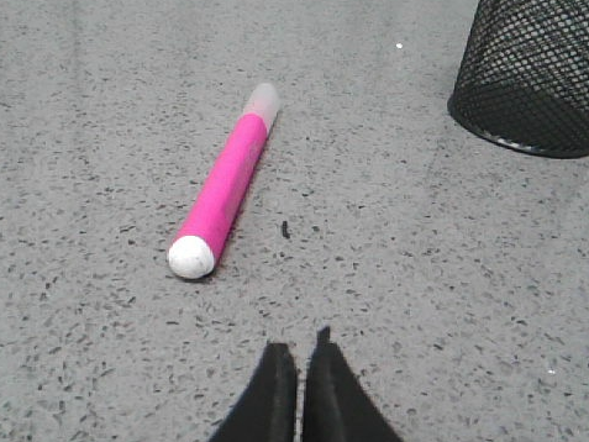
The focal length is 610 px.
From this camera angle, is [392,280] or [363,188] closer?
[392,280]

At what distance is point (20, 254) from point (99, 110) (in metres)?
0.10

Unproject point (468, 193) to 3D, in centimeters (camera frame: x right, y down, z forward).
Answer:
(7.5, -1.2, 26.0)

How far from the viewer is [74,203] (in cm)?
22.1

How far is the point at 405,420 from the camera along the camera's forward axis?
0.16m

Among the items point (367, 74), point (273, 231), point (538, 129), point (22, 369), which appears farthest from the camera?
point (367, 74)

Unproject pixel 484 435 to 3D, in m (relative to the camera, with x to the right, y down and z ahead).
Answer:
(0.050, 0.056, 0.160)

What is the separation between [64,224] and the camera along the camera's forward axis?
0.690ft

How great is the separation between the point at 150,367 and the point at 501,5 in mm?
221

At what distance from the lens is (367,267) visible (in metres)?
0.21

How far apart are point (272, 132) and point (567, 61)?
0.14 meters

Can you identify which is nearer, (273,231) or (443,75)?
(273,231)

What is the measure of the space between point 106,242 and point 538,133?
0.20 metres

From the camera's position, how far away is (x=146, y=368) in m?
0.17

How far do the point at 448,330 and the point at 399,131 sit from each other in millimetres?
135

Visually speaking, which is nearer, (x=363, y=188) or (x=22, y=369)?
(x=22, y=369)

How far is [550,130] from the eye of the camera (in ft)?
0.94

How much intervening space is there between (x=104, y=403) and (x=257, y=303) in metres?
0.05

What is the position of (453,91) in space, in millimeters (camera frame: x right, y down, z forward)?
(84, -68, 321)

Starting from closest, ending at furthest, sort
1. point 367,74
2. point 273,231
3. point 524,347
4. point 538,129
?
1. point 524,347
2. point 273,231
3. point 538,129
4. point 367,74

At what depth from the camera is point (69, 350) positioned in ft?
0.55

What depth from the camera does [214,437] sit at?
0.08m

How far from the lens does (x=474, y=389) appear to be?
172 millimetres
